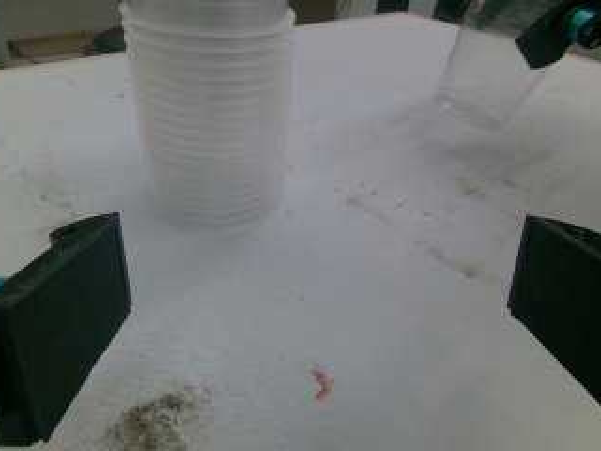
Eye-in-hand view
Seen from the camera, of the surface at column 374, row 248 and the surface at column 466, row 102 the further one is the surface at column 466, row 102.
The Euclidean distance from the surface at column 464, row 341 to the surface at column 440, row 190 measures 0.11 metres.
The z-distance from the camera to the surface at column 440, row 190 is 0.25 metres.
Of the surface at column 543, row 134 and the surface at column 295, row 136, the more remote from the camera is the surface at column 543, row 134.
